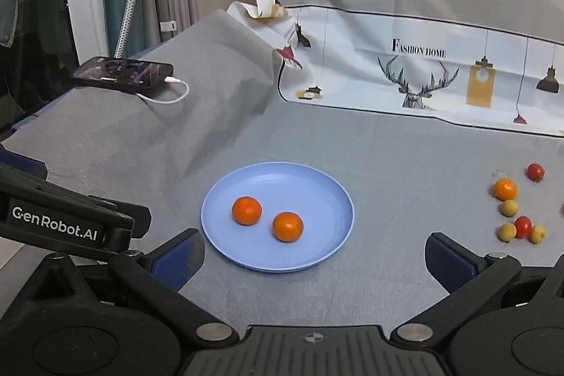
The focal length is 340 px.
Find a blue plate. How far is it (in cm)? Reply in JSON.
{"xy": [318, 184], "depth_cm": 49.3}
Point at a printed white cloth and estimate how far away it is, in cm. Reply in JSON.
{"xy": [455, 75], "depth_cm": 72.3}
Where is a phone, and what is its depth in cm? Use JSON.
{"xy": [125, 73], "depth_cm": 42.9}
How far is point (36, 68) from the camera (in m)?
1.44
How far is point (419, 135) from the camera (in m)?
0.63
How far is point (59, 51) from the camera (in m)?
1.49
